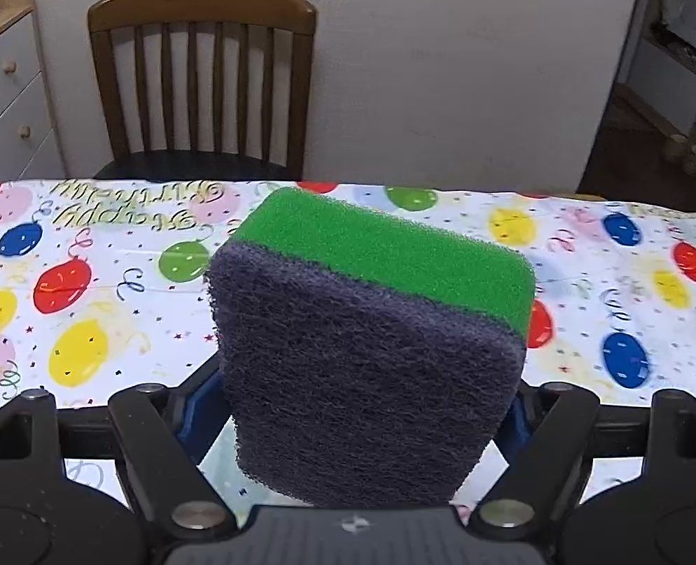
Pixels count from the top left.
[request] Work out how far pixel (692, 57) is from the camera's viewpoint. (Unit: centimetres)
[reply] 199.0 centimetres.
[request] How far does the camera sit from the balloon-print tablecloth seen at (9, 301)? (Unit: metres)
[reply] 0.298 metres.
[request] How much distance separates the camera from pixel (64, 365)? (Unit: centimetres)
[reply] 27.1 centimetres.
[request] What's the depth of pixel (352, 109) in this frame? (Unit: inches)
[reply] 41.0 inches.
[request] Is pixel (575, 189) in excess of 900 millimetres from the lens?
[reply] Yep.
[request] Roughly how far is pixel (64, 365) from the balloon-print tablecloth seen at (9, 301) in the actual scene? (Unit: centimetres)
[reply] 7.4 centimetres.
